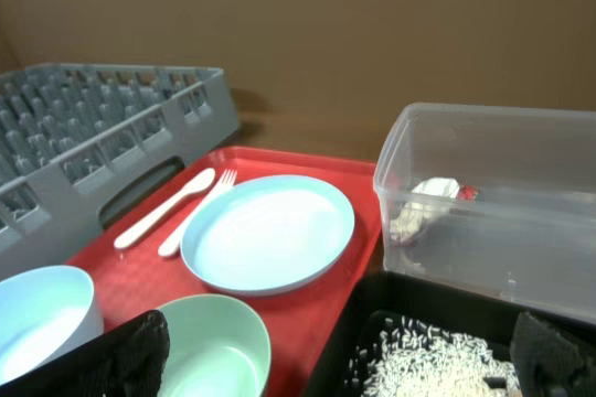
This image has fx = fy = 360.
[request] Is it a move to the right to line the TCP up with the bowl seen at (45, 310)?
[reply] no
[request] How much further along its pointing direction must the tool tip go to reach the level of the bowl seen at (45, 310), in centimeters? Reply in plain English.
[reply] Around 17.2 cm forward.
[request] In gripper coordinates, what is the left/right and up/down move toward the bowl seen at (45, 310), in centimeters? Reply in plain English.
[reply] Shift 26.4 cm left and 15.2 cm down.
